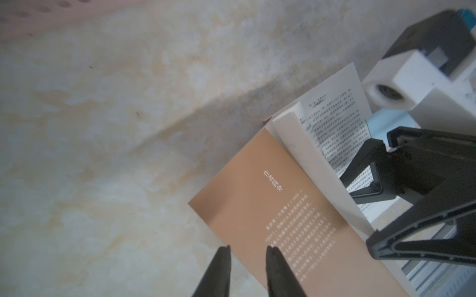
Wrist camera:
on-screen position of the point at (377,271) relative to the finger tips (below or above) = Below
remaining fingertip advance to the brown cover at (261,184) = 1.4 in
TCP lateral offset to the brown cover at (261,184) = Right 0.6 in
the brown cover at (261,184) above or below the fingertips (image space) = Above
